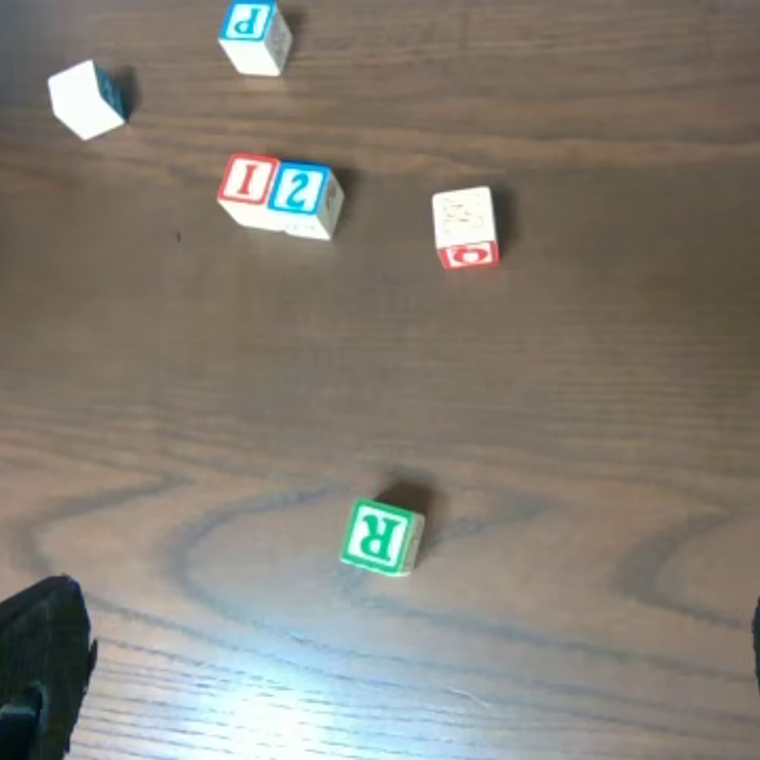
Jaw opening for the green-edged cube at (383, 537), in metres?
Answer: about 0.033 m
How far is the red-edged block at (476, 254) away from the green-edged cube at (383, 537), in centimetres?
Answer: about 14.9 cm
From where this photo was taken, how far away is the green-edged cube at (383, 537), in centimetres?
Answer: about 31.3 cm
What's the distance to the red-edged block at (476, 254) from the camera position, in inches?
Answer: about 13.8 in
